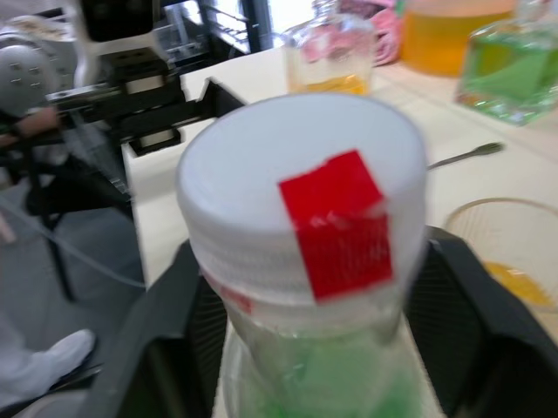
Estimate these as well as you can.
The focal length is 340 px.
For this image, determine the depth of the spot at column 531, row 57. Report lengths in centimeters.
Roughly 35 centimeters.
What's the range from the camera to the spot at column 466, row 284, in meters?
Roughly 0.06 meters.
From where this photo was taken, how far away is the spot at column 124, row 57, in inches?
Roughly 8 inches.
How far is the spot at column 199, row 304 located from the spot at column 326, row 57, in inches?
Roughly 15 inches.
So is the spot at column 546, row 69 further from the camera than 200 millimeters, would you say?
Yes.
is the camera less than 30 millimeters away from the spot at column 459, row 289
No.
